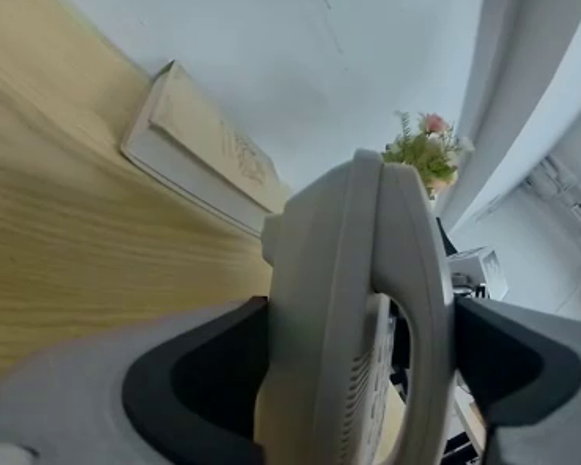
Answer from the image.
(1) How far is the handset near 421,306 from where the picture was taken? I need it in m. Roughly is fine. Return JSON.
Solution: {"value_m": 0.06}
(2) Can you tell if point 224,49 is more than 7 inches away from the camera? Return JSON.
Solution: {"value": true}
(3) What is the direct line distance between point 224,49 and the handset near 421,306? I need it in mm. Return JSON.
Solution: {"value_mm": 359}
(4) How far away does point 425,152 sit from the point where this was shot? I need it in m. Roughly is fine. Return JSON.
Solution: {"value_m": 0.33}
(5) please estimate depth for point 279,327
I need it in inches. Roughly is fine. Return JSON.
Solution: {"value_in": 3}
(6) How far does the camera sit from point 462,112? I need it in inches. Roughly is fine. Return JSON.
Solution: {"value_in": 22}
